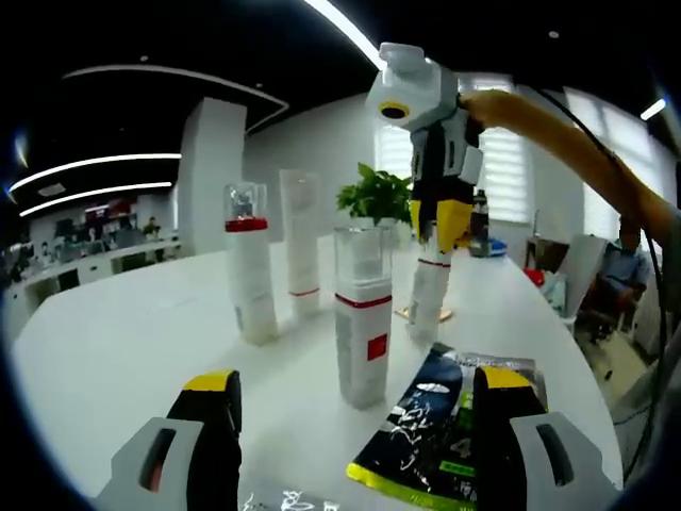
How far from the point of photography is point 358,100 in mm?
2269

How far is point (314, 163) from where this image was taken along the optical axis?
274.5cm

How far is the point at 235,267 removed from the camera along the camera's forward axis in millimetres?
196

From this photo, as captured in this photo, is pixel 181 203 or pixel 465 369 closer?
pixel 465 369

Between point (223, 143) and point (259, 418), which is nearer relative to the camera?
point (259, 418)

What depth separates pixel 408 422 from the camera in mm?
120

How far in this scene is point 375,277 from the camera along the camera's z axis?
0.123m

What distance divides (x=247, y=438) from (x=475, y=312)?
0.312 meters

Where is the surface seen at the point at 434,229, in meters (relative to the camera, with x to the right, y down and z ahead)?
(0.079, -0.038, 0.202)

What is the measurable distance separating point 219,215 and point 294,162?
1.302 metres

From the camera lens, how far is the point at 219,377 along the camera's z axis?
0.283 feet

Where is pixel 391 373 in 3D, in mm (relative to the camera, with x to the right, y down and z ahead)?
(34, 89, 179)

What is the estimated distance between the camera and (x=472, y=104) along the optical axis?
0.485ft

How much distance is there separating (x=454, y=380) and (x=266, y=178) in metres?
3.733

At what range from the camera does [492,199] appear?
189.2cm

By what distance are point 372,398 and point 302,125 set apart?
3.457 m

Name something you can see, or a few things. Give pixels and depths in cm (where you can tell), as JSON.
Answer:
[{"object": "small gold packet", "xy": [404, 312]}, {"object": "white round table", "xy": [117, 350]}, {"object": "white tube", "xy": [302, 242], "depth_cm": 26.7}, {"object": "dark sachet", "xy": [447, 425], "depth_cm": 11.0}, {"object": "red-collared bottle", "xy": [251, 266], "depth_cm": 19.9}, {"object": "slim white bottle", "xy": [430, 292], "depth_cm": 20.2}]

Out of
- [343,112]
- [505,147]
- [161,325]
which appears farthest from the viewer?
[343,112]
